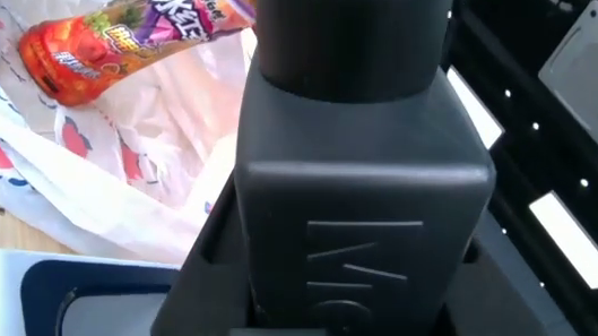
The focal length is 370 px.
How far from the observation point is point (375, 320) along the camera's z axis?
7.0 centimetres

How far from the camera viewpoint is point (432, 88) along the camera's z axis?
6.4 cm

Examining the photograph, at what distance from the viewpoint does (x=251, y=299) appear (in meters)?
0.07

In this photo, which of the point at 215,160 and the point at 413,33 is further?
the point at 215,160

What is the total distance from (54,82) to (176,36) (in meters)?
0.10

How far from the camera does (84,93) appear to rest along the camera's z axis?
285 mm

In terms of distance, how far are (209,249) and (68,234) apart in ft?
0.54

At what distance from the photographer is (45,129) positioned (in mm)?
254

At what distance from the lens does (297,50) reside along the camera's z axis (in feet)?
0.19

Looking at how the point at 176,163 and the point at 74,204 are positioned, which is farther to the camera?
the point at 176,163

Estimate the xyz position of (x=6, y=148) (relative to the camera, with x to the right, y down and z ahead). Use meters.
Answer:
(-0.139, -0.009, 0.173)

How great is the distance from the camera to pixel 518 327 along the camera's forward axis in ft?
0.22

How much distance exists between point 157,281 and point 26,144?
3.64 inches

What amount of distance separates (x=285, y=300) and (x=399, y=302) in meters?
0.02

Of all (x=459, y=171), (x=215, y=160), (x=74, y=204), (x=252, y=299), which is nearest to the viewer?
(x=459, y=171)

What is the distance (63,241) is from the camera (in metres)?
0.21

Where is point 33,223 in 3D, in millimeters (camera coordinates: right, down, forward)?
(-141, 29, 195)

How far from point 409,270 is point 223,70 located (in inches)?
13.30

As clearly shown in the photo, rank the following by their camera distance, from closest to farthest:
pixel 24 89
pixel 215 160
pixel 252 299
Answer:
pixel 252 299, pixel 24 89, pixel 215 160

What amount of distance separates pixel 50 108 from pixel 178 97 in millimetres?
158

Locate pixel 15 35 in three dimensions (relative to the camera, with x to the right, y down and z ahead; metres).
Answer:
(-0.208, -0.097, 0.267)

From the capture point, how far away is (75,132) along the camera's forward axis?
0.28m

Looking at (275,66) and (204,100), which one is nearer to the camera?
(275,66)
